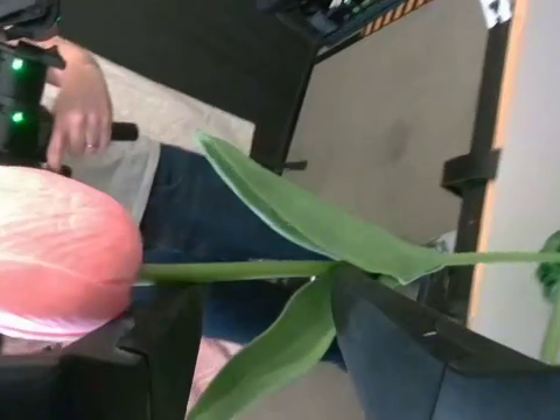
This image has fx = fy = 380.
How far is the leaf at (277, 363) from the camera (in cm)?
10.9
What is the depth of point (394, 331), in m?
0.072
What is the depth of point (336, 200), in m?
1.792
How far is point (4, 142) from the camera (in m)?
0.434
